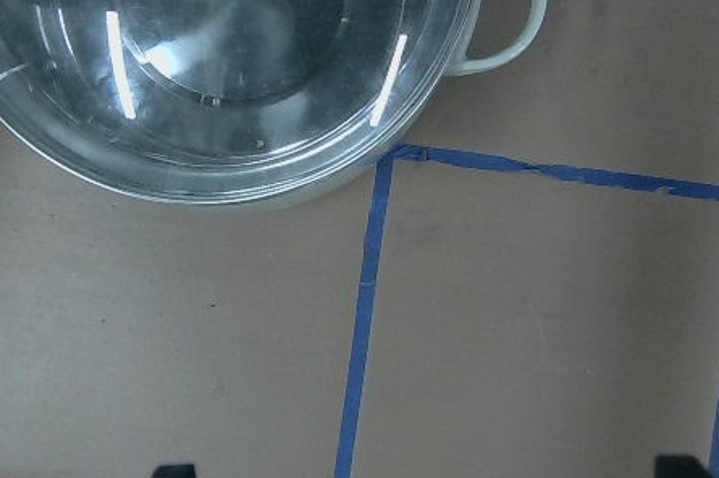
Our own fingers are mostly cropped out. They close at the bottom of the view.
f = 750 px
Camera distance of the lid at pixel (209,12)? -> 41.5 cm
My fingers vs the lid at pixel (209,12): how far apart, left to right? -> left: 9.9 cm
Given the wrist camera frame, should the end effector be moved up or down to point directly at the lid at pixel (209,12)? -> up
